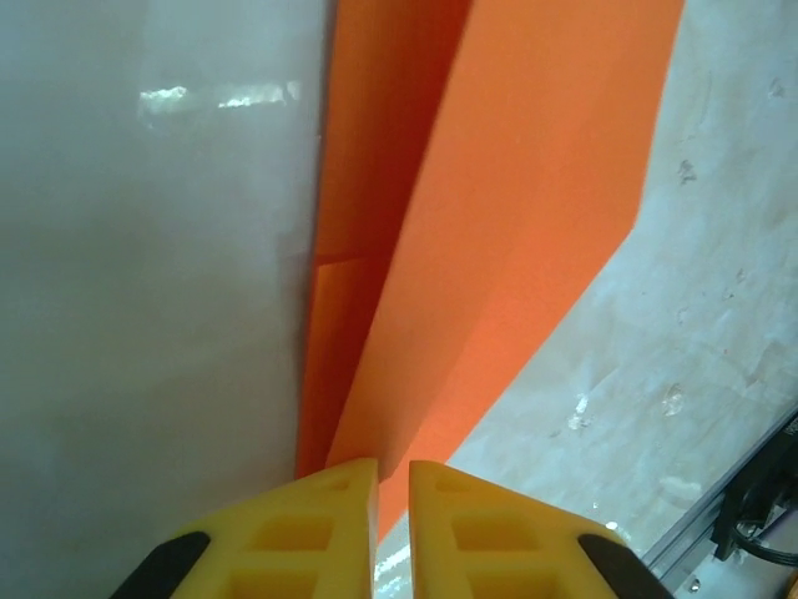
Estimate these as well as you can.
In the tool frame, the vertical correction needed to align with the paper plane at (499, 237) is 41 mm up.
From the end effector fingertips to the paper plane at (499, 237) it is 52 mm.
